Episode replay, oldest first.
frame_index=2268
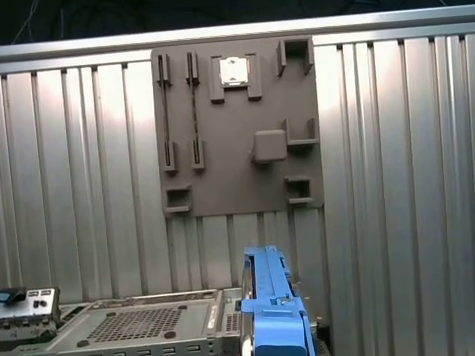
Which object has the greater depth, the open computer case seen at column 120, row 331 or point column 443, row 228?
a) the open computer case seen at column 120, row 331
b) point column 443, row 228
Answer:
b) point column 443, row 228
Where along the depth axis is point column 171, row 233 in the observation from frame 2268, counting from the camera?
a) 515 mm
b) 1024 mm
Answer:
a) 515 mm
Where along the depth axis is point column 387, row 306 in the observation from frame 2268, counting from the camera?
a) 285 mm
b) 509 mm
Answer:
b) 509 mm
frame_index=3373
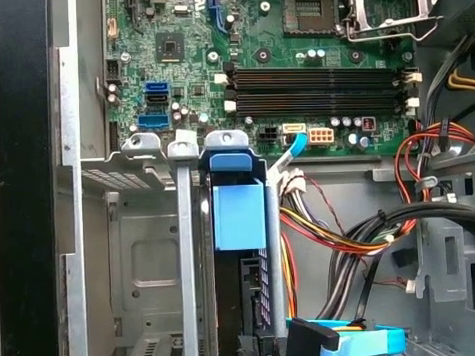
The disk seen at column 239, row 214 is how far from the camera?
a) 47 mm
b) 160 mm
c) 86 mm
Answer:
b) 160 mm
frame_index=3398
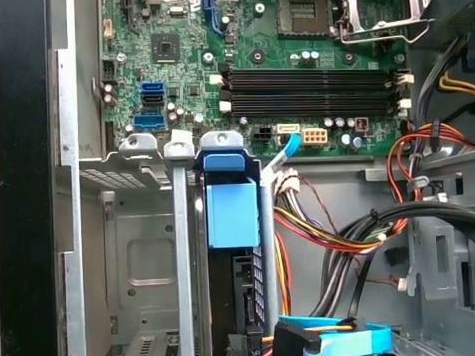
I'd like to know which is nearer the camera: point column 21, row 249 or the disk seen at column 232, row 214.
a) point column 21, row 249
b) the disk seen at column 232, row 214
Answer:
a) point column 21, row 249
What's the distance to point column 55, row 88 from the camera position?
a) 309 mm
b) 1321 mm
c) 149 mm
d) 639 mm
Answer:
c) 149 mm
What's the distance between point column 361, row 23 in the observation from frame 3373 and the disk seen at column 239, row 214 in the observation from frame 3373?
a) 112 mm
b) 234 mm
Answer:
b) 234 mm
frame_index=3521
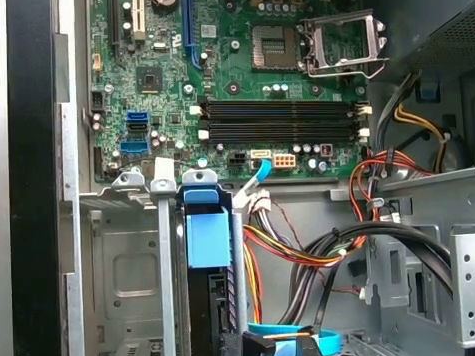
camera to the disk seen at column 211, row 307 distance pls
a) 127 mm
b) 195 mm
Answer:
b) 195 mm
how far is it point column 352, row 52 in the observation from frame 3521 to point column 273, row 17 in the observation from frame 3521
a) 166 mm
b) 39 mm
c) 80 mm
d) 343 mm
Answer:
c) 80 mm
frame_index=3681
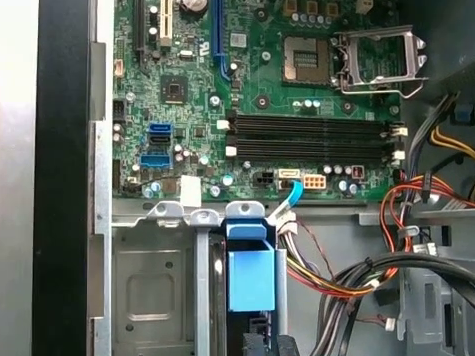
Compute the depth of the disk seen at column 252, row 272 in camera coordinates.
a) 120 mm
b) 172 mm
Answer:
b) 172 mm
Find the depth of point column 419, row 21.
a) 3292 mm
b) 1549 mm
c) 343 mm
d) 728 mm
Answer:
c) 343 mm
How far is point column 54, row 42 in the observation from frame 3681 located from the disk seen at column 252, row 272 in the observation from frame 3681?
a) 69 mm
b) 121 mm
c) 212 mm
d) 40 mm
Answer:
b) 121 mm
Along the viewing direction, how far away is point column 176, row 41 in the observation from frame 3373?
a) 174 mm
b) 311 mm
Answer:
b) 311 mm
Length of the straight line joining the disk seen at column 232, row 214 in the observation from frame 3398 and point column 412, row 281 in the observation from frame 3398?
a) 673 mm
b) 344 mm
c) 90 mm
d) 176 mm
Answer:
d) 176 mm
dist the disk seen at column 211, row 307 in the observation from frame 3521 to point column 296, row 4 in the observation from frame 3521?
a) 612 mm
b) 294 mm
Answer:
b) 294 mm
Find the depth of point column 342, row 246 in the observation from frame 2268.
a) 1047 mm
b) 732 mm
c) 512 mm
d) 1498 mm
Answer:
c) 512 mm
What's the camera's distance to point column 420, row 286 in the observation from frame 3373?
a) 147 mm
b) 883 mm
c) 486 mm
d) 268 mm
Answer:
d) 268 mm
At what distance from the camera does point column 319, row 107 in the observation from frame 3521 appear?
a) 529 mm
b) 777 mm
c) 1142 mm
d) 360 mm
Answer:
d) 360 mm
